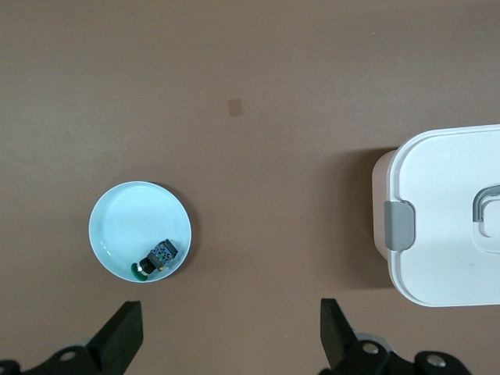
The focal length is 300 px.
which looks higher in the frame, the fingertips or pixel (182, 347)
the fingertips

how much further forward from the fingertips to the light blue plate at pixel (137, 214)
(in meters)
0.386 m

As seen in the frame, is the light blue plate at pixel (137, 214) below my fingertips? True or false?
false

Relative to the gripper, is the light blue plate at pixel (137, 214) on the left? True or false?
true

